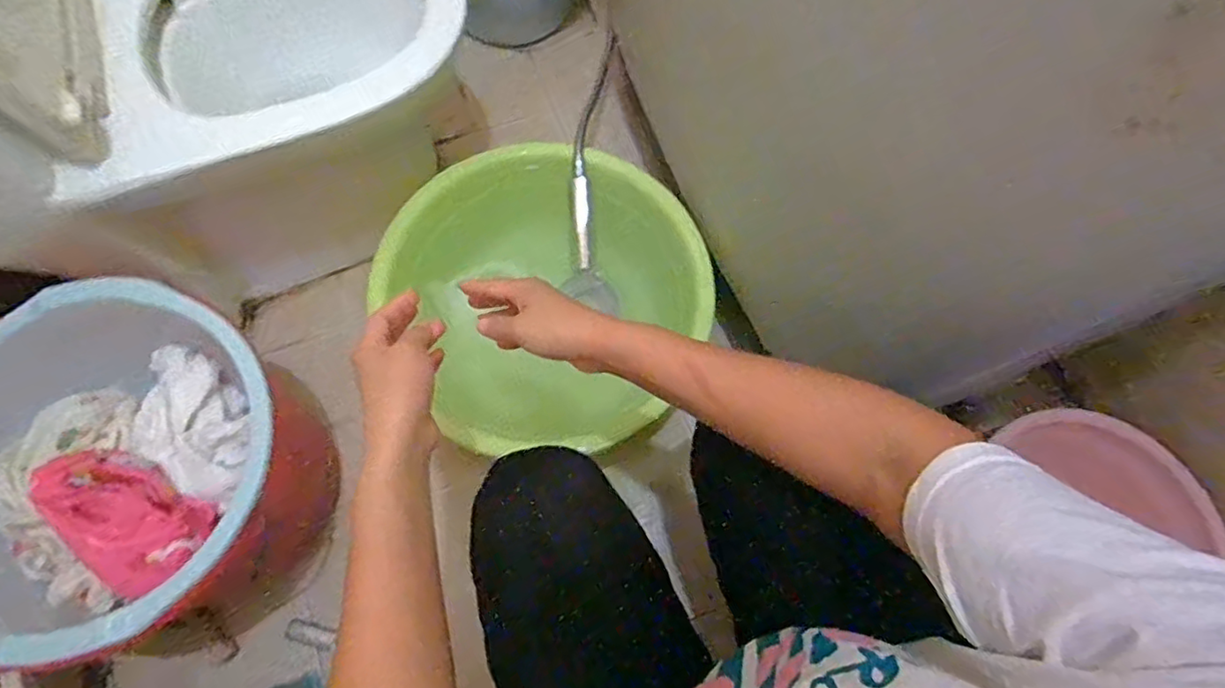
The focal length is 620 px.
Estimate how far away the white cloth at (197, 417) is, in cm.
69.3
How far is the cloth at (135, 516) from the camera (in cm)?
62.4
